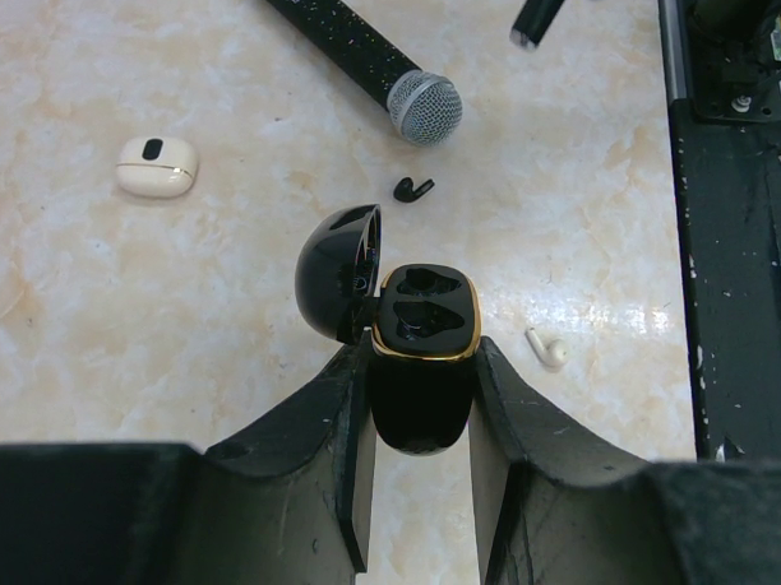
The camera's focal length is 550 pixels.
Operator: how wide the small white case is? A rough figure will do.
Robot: 5 cm.
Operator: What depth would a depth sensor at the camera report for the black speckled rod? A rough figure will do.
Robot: 41 cm.
